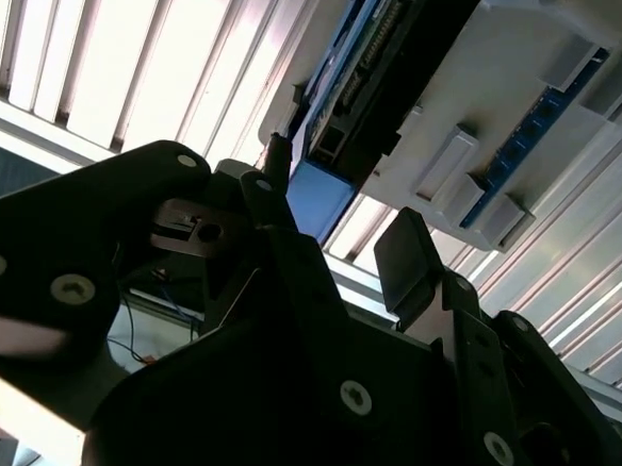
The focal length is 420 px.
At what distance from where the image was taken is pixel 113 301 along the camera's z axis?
65 millimetres

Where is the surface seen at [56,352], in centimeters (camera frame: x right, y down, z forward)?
(-3.7, 1.7, 6.0)

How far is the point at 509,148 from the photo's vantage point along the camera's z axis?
0.283 metres

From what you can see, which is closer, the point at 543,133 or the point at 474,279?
the point at 543,133

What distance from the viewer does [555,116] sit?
25.4cm

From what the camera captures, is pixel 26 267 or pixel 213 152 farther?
pixel 213 152

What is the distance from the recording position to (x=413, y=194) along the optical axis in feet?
0.992

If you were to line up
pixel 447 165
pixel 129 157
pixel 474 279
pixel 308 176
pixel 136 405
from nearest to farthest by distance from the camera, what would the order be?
pixel 136 405 → pixel 129 157 → pixel 308 176 → pixel 447 165 → pixel 474 279

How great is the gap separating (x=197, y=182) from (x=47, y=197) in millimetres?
33

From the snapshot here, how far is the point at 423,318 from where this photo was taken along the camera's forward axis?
0.373 ft

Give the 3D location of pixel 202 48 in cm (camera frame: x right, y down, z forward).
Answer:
(-7.0, -11.9, 26.7)

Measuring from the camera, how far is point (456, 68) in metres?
0.264

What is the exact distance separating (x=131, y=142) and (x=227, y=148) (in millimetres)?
70

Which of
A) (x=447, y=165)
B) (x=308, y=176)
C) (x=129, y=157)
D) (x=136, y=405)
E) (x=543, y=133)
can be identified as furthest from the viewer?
(x=447, y=165)

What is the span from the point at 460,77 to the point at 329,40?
0.088 meters

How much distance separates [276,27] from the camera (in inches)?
10.25

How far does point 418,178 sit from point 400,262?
17.6 centimetres

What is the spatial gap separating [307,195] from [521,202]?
23.2cm

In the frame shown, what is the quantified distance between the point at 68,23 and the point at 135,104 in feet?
0.198

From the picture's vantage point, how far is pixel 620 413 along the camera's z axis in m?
0.441

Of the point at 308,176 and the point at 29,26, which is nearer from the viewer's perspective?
the point at 308,176

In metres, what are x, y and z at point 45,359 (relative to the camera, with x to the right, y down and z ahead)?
(-0.038, 0.018, 0.061)

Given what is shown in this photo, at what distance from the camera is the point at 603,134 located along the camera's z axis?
11.48 inches
